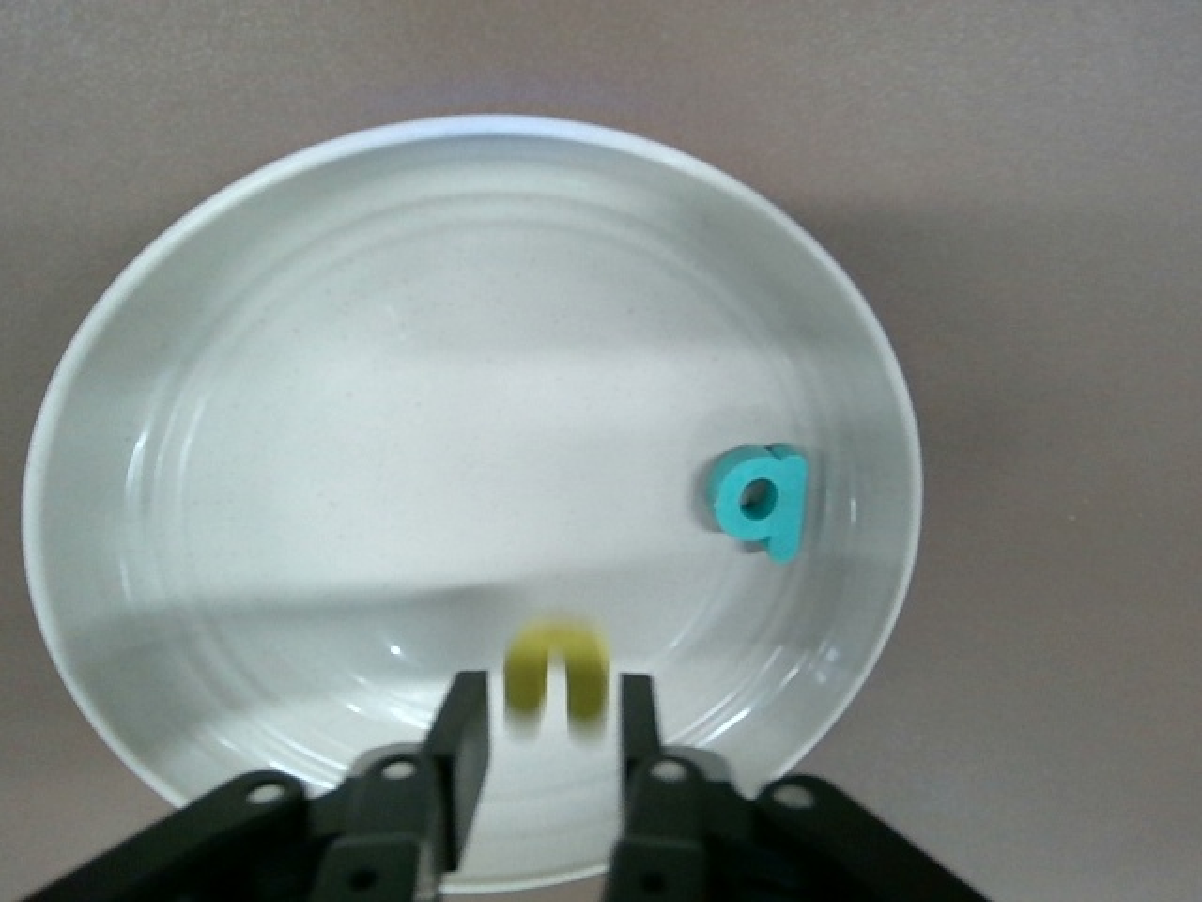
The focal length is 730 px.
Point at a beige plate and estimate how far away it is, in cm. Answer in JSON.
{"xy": [378, 376], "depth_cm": 16.6}
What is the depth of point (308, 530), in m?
0.177
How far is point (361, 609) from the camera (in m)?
0.187
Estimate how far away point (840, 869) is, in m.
0.094
